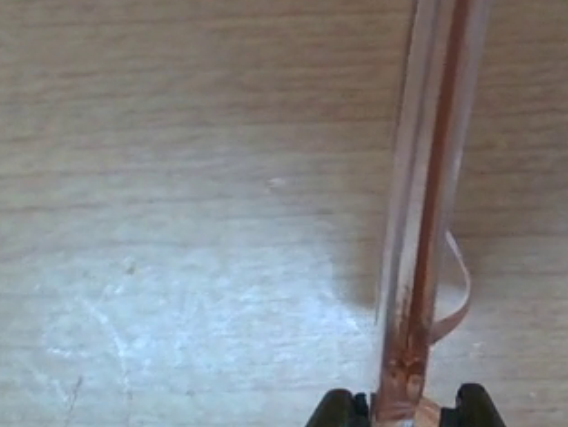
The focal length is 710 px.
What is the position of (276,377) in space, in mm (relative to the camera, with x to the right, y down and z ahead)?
(-1, 26, 118)

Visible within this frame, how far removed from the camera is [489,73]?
0.089 meters

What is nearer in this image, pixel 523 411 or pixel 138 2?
pixel 138 2

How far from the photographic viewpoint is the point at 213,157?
0.101m

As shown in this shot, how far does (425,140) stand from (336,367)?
0.136ft

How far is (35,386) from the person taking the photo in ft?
0.414

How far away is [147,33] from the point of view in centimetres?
9.4

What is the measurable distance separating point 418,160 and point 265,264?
2.8 centimetres

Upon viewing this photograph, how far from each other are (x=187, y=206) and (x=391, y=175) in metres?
0.030

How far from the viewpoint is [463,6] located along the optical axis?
0.281ft

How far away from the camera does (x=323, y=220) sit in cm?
10.3

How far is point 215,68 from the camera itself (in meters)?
0.095

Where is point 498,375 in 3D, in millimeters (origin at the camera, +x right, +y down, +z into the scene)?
(34, 26, 112)

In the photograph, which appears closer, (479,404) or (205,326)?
(479,404)

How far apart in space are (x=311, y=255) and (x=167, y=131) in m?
0.027

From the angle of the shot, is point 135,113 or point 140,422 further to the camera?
point 140,422

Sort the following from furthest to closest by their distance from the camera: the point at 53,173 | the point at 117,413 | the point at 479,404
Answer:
the point at 117,413 > the point at 53,173 > the point at 479,404

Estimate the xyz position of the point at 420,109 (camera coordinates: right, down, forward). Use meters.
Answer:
(0.018, -0.014, 0.093)

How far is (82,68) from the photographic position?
9.8 cm

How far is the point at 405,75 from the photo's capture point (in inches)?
3.59

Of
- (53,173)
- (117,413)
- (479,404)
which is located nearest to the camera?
(479,404)

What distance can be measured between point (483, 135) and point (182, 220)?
0.045 m

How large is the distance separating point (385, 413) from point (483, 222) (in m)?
0.037
